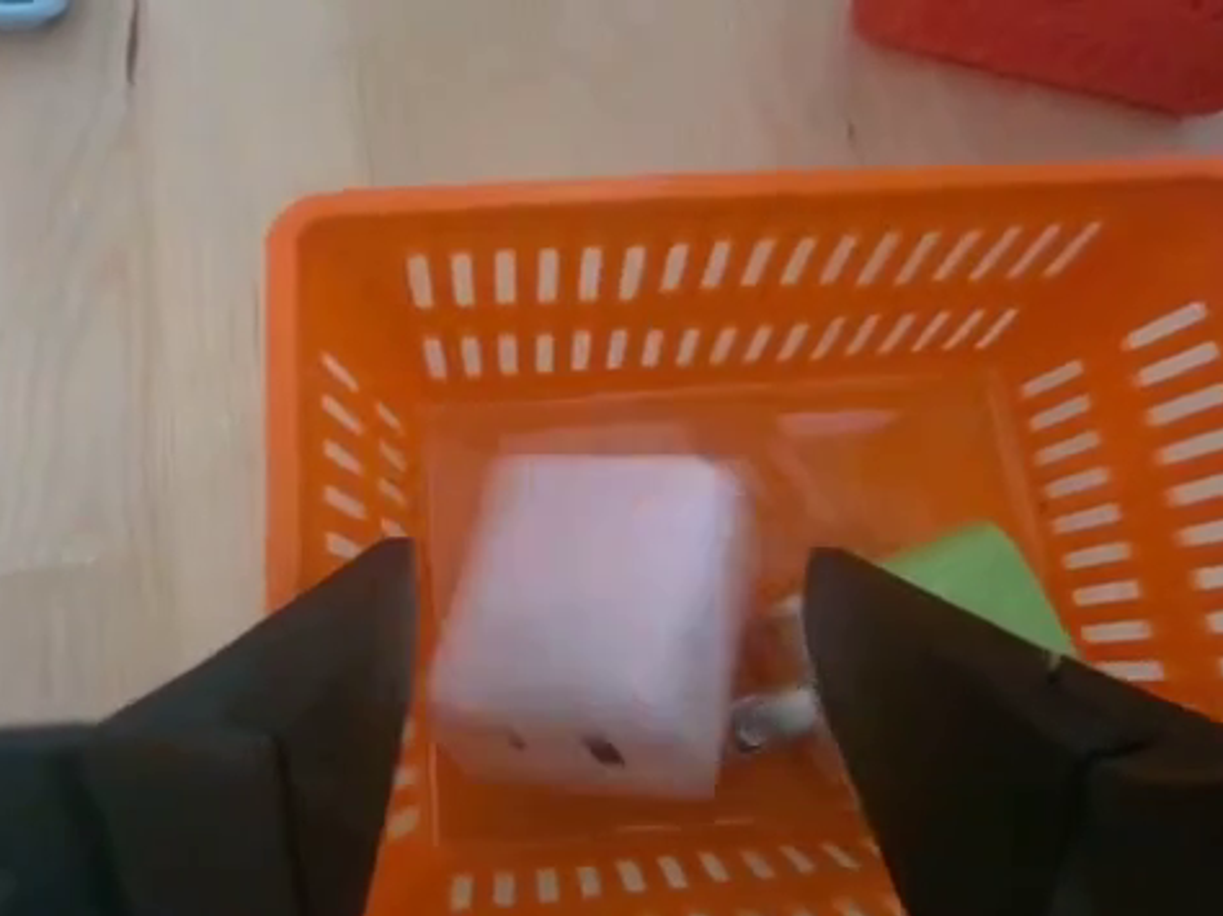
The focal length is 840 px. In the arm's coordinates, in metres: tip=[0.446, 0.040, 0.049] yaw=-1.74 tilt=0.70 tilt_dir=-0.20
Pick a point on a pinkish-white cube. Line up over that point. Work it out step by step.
Pinkish-white cube: pixel (589, 620)
Spot straight below the gripper: (617, 620)
Error right in the image ≈ -0.004 m
Error up in the image ≈ 0.000 m
Image right, in the arm's axes = (cos(yaw), sin(yaw)) = (cos(-1.74), sin(-1.74)) = (-0.168, -0.986)
Image up, in the arm's axes = (-sin(yaw), cos(yaw)) = (0.986, -0.168)
Move = error right * image right + error up * image up = -0.004 * (-0.168, -0.986) + 0.000 * (0.986, -0.168) = (0.001, 0.004) m
New position = tip + move = (0.446, 0.040) + (0.001, 0.004) = (0.447, 0.044) m
Length of the move = sqrt(0.001^2 + 0.004^2) = 0.004 m
Already lined up (within 0.02 m)? 0.004 < 0.02, so yes
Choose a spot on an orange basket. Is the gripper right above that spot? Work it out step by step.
Orange basket: pixel (759, 210)
Spot straight below the gripper: (617, 620)
Error right in the image ≈ 0.022 m
Error up in the image ≈ 0.061 m
Image right, in the arm's axes = (cos(yaw), sin(yaw)) = (cos(-1.74), sin(-1.74)) = (-0.168, -0.986)
Image up, in the arm's axes = (-sin(yaw), cos(yaw)) = (0.986, -0.168)
Move = error right * image right + error up * image up = 0.022 * (-0.168, -0.986) + 0.061 * (0.986, -0.168) = (0.056, -0.032) m
New position = tip + move = (0.446, 0.040) + (0.056, -0.032) = (0.502, 0.008) m
Length of the move = sqrt(0.056^2 + (-0.032)^2) = 0.064 m
Lined up (within 0.02 m)? 0.064 >= 0.02, so no
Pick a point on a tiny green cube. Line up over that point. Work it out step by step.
Tiny green cube: pixel (971, 581)
Spot straight below the gripper: (617, 620)
Error right in the image ≈ 0.058 m
Error up in the image ≈ 0.008 m
Image right, in the arm's axes = (cos(yaw), sin(yaw)) = (cos(-1.74), sin(-1.74)) = (-0.168, -0.986)
Image up, in the arm's axes = (-sin(yaw), cos(yaw)) = (0.986, -0.168)
Move = error right * image right + error up * image up = 0.058 * (-0.168, -0.986) + 0.008 * (0.986, -0.168) = (-0.002, -0.059) m
New position = tip + move = (0.446, 0.040) + (-0.002, -0.059) = (0.444, -0.019) m
Length of the move = sqrt((-0.002)^2 + (-0.059)^2) = 0.059 m
Already lined up (within 0.02 m)? 0.059 >= 0.02, so no
